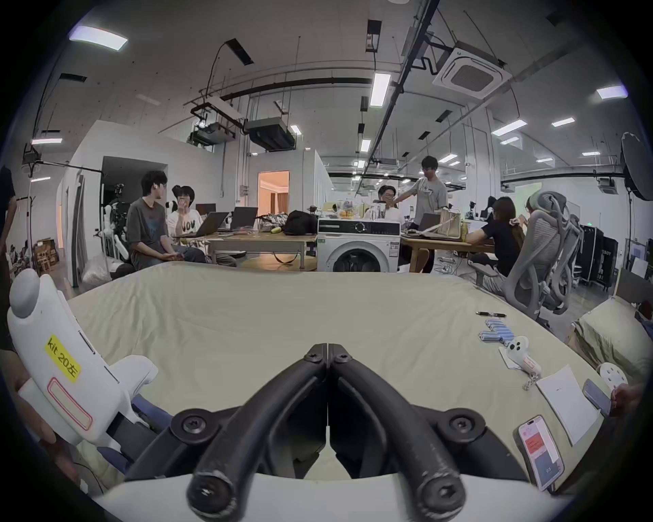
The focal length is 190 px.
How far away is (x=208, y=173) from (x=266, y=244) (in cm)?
550.0

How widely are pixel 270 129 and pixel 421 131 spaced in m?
6.411

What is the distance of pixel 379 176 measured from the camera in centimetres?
743.2

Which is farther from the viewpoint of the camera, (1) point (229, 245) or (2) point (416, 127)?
(2) point (416, 127)

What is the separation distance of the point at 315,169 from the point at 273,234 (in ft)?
17.982

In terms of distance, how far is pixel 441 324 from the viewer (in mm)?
494

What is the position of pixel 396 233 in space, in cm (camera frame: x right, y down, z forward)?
(49.1, -19.4, 128.5)

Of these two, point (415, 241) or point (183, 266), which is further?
point (415, 241)

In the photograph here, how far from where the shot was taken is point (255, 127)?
13.738 ft

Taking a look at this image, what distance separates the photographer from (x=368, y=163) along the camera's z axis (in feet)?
23.923

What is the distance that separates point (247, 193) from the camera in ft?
19.630

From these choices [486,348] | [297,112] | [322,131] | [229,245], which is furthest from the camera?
[322,131]

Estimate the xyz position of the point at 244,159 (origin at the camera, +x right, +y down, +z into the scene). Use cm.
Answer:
(-274.5, -339.9, 554.0)

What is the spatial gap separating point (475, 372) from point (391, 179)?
8547 mm

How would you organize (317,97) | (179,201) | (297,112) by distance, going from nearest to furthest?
(179,201) < (317,97) < (297,112)

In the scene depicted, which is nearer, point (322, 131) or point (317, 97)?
point (317, 97)

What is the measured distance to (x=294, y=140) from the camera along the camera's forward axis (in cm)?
550.4

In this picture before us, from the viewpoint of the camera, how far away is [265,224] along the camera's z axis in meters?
1.446

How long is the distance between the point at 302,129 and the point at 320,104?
5.364 feet

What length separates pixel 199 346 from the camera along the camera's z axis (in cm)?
37.1

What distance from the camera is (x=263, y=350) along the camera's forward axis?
15.62 inches

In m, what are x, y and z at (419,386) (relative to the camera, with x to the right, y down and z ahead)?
(0.174, 0.235, 0.286)

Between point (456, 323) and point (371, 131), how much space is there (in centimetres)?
842.8
